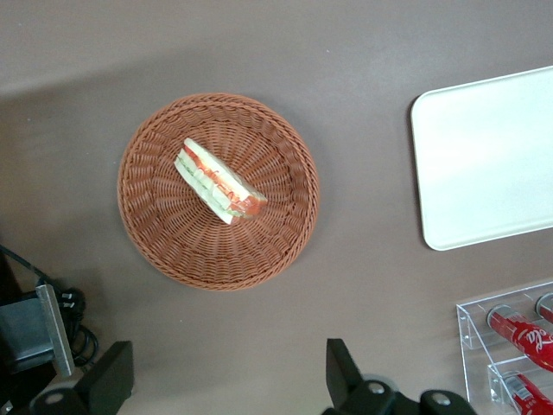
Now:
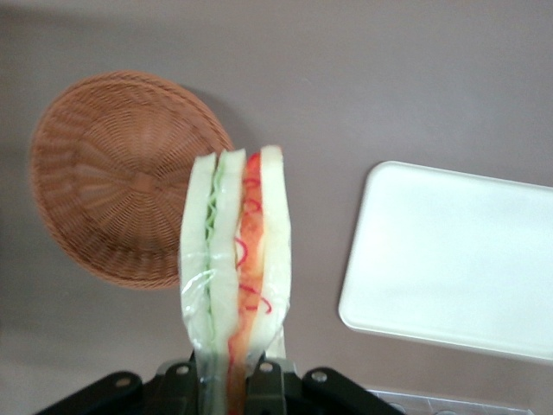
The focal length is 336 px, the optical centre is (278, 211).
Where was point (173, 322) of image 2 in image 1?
[284, 309]
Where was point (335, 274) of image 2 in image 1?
[410, 210]
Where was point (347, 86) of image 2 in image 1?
[365, 43]
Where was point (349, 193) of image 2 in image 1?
[398, 134]
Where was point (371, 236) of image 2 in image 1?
[429, 165]
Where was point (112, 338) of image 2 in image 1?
[235, 344]
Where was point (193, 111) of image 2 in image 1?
[250, 112]
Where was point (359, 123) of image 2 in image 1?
[386, 70]
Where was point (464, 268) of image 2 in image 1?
[518, 161]
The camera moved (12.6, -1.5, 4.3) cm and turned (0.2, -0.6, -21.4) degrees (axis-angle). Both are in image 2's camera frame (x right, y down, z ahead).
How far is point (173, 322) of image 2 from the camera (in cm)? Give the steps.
Match in image 1: (284, 309)
Lens distortion: small
With the camera's turn undone = (284, 309) rotated by (-0.2, 0.6, 21.4) degrees = (251, 306)
Shift in x = 251 - 173 = 78 px
Pixels from centre = 251 - 278 = -27 px
Depth = (focal length · move right - pixels from centre · move ahead) / shift = (336 · 12.6 - (-27) · 4.3) / 78 = (4233.6 - (-116.1)) / 78 = 4349.7 / 78 = 55.8 cm
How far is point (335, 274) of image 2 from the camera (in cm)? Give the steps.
Match in image 1: (410, 210)
Lens distortion: small
With the camera's turn undone = (410, 210) rotated by (-0.2, 0.6, 21.4) degrees = (405, 260)
Shift in x = 405 - 335 = 70 px
Pixels from centre = 405 - 278 = 127 px
Depth = (focal length · move right - pixels from centre · move ahead) / shift = (336 · 12.6 - 127 · 4.3) / 70 = (4233.6 - 546.1) / 70 = 3687.5 / 70 = 52.7 cm
